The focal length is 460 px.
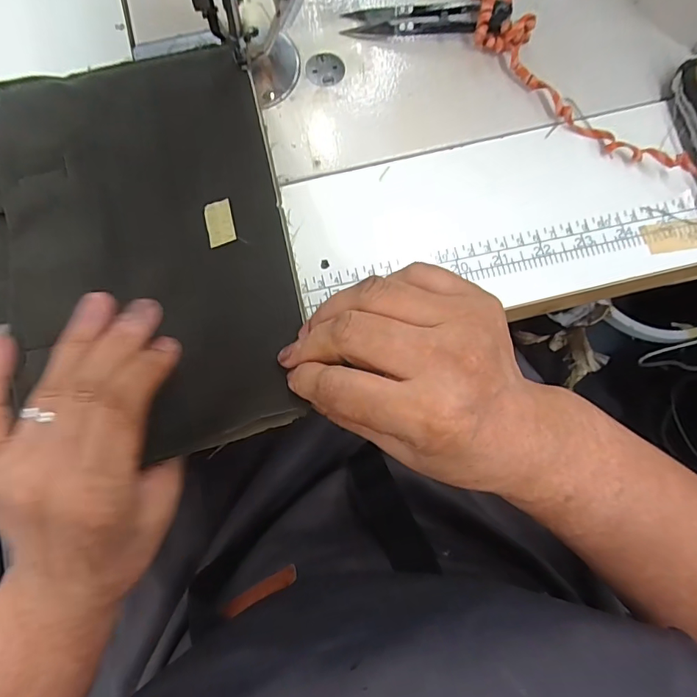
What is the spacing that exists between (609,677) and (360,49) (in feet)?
1.181

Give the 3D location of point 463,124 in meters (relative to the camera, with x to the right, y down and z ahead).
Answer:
(0.071, -0.139, 0.307)

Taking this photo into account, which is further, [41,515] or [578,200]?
[578,200]

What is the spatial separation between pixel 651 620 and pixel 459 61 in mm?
344

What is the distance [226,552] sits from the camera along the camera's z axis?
37.9cm

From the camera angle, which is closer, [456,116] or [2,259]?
[2,259]

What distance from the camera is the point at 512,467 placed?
212 mm

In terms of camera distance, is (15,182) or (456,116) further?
(456,116)

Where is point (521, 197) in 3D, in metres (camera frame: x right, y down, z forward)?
(0.102, -0.088, 0.289)

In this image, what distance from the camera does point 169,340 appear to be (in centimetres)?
22.3

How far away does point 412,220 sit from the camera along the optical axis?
28.2 centimetres

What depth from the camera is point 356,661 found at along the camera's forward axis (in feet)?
0.624

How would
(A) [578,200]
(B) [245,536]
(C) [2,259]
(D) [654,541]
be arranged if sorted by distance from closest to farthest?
1. (D) [654,541]
2. (C) [2,259]
3. (A) [578,200]
4. (B) [245,536]

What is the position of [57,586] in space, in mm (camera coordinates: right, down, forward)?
(-137, 112, 205)

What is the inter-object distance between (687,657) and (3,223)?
0.404 meters

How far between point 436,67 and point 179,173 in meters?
0.176

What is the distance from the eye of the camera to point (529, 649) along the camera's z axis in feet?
0.636

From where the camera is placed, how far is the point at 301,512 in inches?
15.70

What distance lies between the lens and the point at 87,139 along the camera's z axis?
281 mm

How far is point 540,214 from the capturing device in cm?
28.7

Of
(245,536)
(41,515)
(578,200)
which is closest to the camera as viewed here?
(41,515)

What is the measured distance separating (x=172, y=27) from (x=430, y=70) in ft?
0.555

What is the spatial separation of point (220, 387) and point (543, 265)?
0.196 metres
